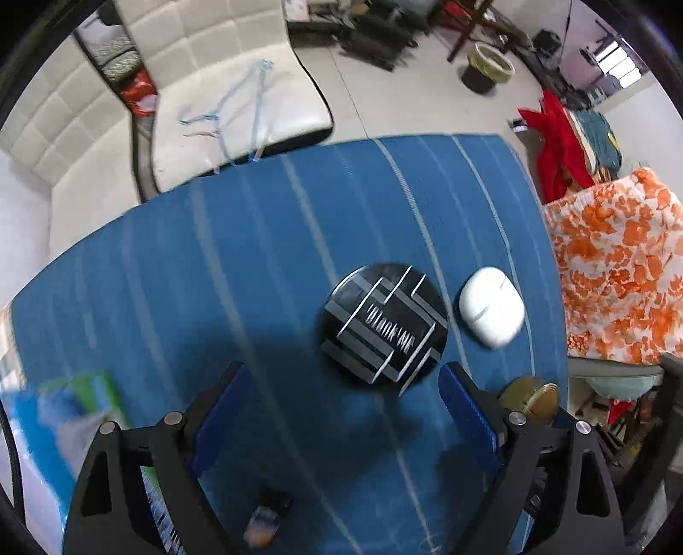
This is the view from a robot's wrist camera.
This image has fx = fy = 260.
The depth of the surface at (401, 378) is 13.7 cm.
Relative to the camera, the surface at (139, 256) sits at a depth of 14.4 cm.
The surface at (353, 279) appears at a camera distance of 13.6 cm.
The actual distance between the surface at (401, 378) and the surface at (233, 356) is close to 10.3 cm.
The surface at (409, 314) sits 14.0 cm from the camera.
Of the surface at (187, 298) and the surface at (461, 225), the one farther from the camera is the surface at (461, 225).
As the crow flies, the surface at (187, 298) to the surface at (139, 256) is 5.3 cm.
Measured from the camera, the surface at (233, 356) is 15.2 cm away.
